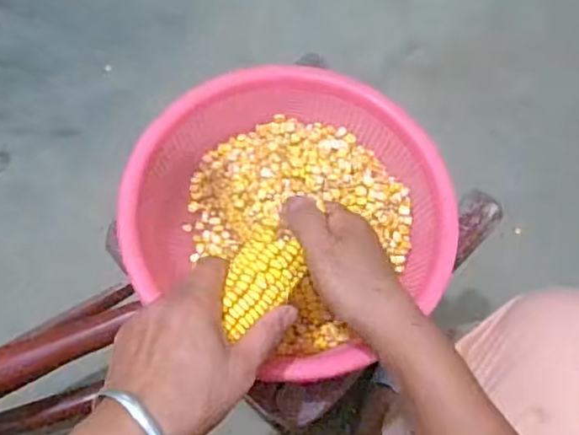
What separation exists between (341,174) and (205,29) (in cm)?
68.1

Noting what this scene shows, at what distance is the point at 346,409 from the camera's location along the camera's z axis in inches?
32.62

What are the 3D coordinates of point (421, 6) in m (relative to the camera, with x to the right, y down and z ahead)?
(0.252, -0.403, 1.147)

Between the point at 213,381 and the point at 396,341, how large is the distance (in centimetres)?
11.7

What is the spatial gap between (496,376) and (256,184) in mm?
267

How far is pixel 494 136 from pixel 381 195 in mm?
617

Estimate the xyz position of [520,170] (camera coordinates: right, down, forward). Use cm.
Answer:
(41.6, -8.4, 107.6)

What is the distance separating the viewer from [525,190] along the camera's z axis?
3.513 feet

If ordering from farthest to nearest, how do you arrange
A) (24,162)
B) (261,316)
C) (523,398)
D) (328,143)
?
(24,162) → (328,143) → (523,398) → (261,316)

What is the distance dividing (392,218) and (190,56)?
702 mm

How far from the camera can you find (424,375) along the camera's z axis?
14.59 inches

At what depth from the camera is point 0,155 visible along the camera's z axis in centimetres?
103.1

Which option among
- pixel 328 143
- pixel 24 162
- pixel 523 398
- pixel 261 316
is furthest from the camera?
pixel 24 162

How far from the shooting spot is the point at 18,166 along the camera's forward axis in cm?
103.8

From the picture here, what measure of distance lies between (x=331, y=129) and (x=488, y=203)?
0.567 ft

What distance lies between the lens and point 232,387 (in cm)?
37.1

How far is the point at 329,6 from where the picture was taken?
3.803 feet

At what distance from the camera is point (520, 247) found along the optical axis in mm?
1064

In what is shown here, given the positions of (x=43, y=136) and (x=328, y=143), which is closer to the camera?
(x=328, y=143)

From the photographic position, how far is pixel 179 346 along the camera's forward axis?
1.205 feet

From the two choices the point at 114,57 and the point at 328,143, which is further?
the point at 114,57

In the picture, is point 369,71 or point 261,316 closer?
point 261,316

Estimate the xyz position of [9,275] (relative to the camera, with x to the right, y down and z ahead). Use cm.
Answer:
(-48.8, 10.1, 106.0)
